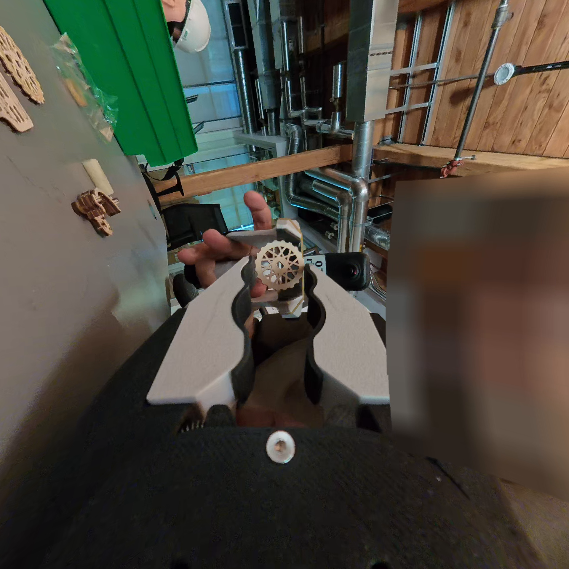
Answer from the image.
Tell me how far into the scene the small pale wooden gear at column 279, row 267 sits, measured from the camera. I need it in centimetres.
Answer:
15.3
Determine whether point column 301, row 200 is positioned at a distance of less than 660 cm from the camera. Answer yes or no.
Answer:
Yes.
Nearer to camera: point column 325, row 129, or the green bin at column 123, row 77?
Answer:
green bin at column 123, row 77
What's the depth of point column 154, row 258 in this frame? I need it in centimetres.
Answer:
30.0
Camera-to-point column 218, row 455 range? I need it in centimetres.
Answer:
4.9
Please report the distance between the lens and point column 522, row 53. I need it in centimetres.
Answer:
179.9
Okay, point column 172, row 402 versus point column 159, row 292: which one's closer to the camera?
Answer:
point column 172, row 402
